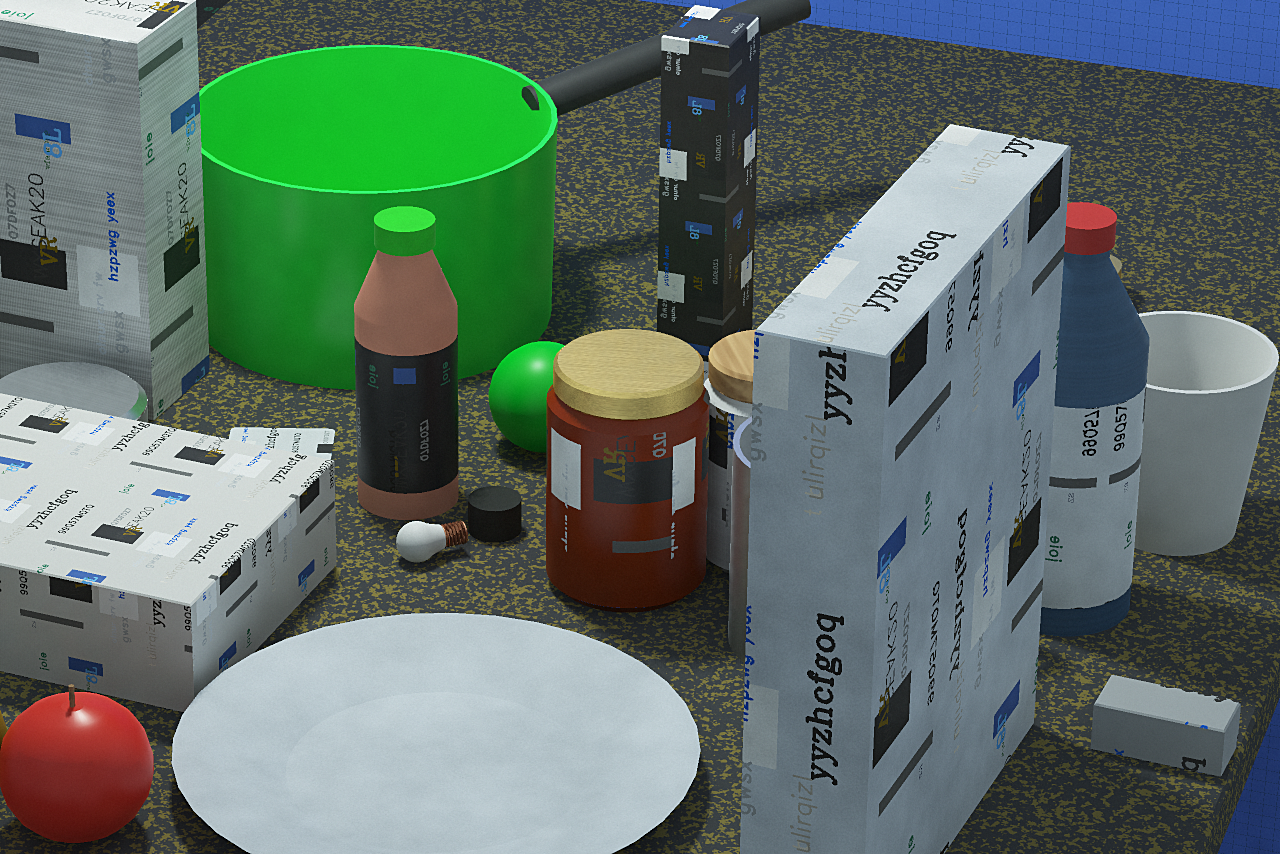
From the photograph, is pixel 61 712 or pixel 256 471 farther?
pixel 256 471

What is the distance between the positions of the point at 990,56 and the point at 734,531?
757 mm

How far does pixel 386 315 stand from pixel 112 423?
14.5 centimetres

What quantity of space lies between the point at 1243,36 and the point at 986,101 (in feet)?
0.541

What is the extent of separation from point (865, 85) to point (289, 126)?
1.375 ft

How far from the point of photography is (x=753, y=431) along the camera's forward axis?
1705mm

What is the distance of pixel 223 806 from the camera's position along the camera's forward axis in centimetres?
188.4

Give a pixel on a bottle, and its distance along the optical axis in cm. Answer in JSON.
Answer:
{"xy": [406, 373], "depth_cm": 210.9}

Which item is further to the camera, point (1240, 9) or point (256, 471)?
point (1240, 9)

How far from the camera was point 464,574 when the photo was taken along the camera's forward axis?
6.887ft

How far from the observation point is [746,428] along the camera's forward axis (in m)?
2.017

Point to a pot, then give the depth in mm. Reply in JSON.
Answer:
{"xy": [386, 141], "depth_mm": 2417}

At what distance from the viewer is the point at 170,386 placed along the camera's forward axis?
224.8 centimetres

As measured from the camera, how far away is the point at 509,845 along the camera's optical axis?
1876 mm

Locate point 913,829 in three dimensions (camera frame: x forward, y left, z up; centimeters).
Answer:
(183.0, -11.6, -17.1)

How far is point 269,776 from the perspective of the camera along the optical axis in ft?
6.304

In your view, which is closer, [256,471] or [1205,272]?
[256,471]

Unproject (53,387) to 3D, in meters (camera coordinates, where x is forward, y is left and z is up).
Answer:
(2.194, 0.299, 0.020)

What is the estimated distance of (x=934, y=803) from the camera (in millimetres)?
1853
